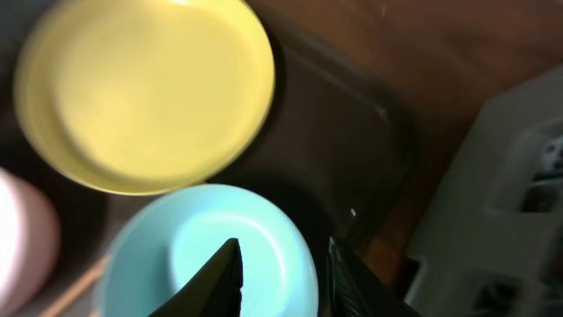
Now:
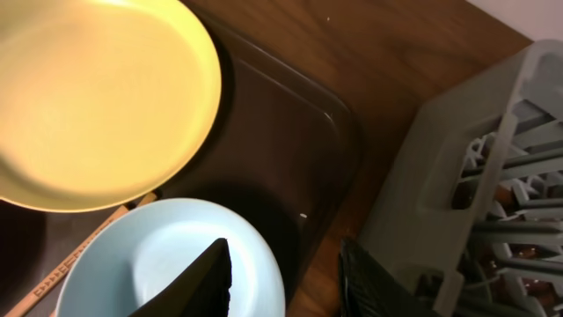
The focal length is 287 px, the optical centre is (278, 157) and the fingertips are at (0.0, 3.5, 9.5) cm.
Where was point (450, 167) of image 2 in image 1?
[522, 169]
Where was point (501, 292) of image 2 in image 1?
out of view
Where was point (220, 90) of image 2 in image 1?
[273, 84]
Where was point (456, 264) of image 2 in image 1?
[536, 273]
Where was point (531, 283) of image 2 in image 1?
out of view
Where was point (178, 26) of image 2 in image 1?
[235, 24]
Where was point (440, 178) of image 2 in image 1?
[510, 179]
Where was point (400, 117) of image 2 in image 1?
[460, 115]
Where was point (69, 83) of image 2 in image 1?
[133, 76]
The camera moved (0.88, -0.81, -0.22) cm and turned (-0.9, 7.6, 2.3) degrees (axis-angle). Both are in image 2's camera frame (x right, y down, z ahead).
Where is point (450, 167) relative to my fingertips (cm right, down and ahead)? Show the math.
Same point in image 1: (522, 169)
Lens distortion: small, but the parallax is too slight for a reliable depth
Estimated depth ≈ 18.0 cm
Right of the camera = (x − centre x) × depth / focal length = (450 − 278) × 18.0 / 287 = 10.8 cm
Down from the camera = (y − centre y) × depth / focal length = (167 − 157) × 18.0 / 287 = 0.6 cm
From the fingertips = (right, down, depth) − fingertips = (10.8, 0.6, 18.0) − (0.0, 3.5, 9.5) = (10.8, -2.9, 8.5) cm
Between the fingers? no
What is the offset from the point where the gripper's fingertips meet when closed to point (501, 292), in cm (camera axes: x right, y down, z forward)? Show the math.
Same point in image 1: out of view, so can't triangulate
Estimated depth ≈ 22.3 cm
Right of the camera ≈ 17.6 cm
Down from the camera ≈ 10.7 cm
From the fingertips = (right, down, depth) − fingertips = (17.6, 10.7, 22.3) − (0.0, 3.5, 9.5) = (17.6, 7.2, 12.8) cm
Between the fingers? no
